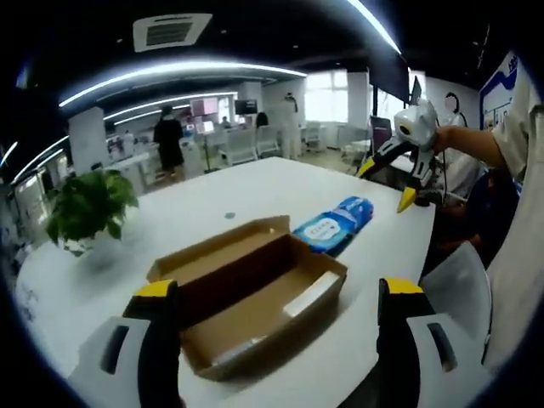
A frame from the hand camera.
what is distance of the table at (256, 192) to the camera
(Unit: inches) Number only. 31.0
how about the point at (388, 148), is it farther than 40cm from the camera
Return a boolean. false
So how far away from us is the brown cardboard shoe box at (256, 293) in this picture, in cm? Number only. 33.5
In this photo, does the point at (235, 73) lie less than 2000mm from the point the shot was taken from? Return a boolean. false
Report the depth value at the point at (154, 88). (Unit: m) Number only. 3.600
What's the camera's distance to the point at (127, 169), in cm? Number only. 207.9
